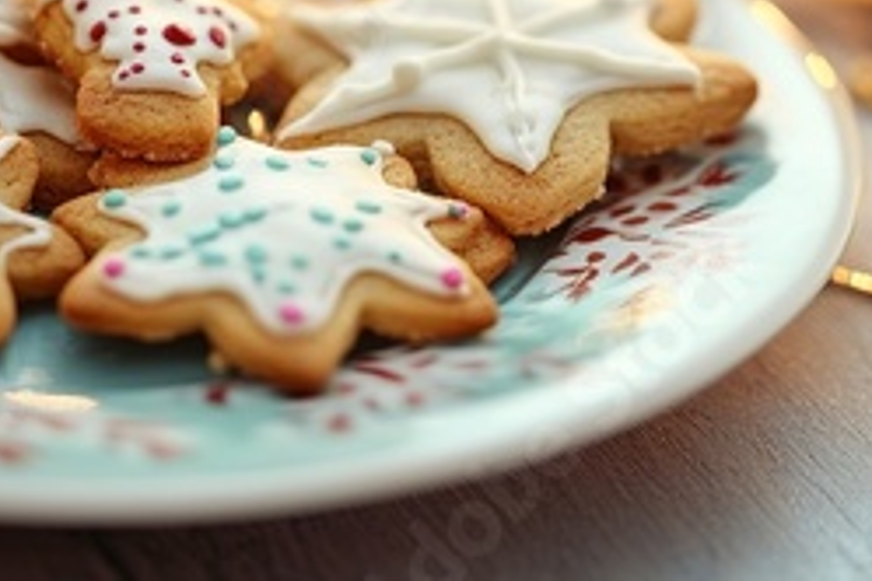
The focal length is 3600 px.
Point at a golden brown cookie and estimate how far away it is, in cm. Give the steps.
Location: (509, 82)
Endpoints: (281, 68), (754, 89)
Apparent size = sqrt((754 - 281)^2 + (89 - 68)^2) = 473 px
Physical size ≈ 7.2 cm
Distance from the camera = focal length * physical size / apparent size = 3600 * 7.2 / 473 = 54.8 cm
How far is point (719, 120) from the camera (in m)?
0.551
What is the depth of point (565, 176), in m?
0.536
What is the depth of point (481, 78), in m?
0.546
